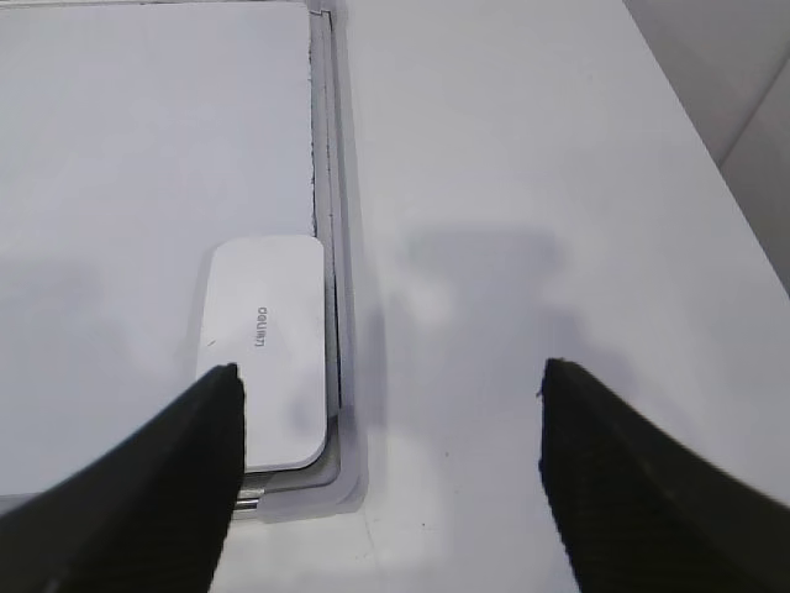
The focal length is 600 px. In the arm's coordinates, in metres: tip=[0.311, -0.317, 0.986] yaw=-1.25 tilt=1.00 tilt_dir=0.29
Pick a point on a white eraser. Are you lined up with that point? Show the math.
White eraser: at (262, 326)
Going straight down, the gripper lands at: (367, 554)
Gap right in the image ≈ -0.054 m
Gap up in the image ≈ 0.098 m
Image right, in the arm's axes = (cos(yaw), sin(yaw)) = (cos(-1.25), sin(-1.25)) = (0.315, -0.949)
Image up, in the arm's axes = (-sin(yaw), cos(yaw)) = (0.949, 0.315)
Move = gap right · image right + gap up · image up = -0.054 · (0.315, -0.949) + 0.098 · (0.949, 0.315) = (0.076, 0.082) m
Target = tip + move = (0.311, -0.317) + (0.076, 0.082) = (0.387, -0.235) m
Length of the move = √(0.076² + 0.082²) = 0.112 m
Lined up (within 0.02 m)? 0.112 ≥ 0.02, so no
